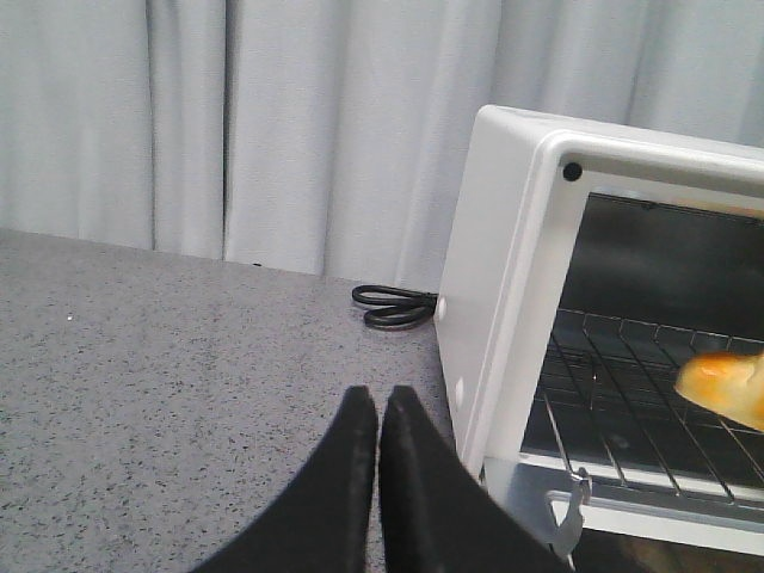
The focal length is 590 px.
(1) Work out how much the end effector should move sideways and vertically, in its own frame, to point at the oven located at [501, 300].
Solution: 5.9 cm to the right / 4.3 cm down
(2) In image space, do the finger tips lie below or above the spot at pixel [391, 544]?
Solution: above
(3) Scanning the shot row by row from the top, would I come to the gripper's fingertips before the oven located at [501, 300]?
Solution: no
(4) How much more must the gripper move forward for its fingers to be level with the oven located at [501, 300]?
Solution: ~15.7 cm
